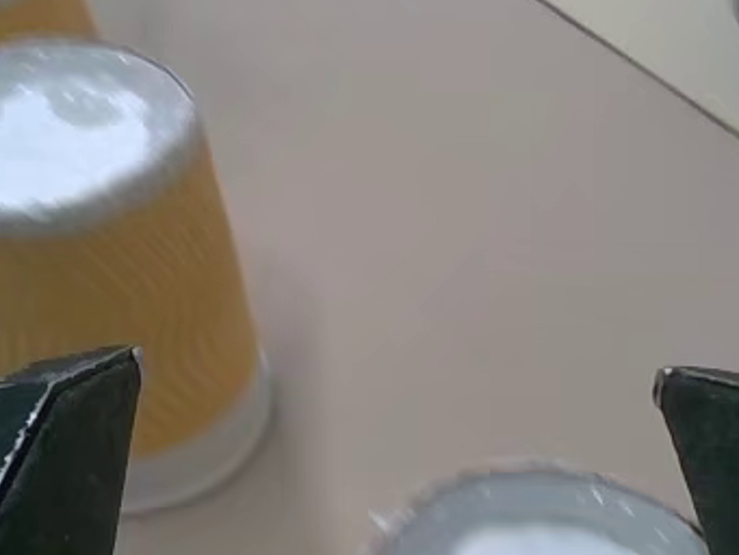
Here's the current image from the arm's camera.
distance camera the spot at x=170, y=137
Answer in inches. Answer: Looks like 6.4 inches.
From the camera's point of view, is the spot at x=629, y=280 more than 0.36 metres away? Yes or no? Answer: no
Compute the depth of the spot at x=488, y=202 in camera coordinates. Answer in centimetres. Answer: 27.5 centimetres from the camera.
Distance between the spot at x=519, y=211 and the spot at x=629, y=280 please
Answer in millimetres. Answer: Best guess: 41 millimetres.
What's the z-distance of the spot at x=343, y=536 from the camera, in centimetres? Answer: The depth is 19.8 centimetres.
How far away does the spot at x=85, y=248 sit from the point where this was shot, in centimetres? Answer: Roughly 15.4 centimetres.
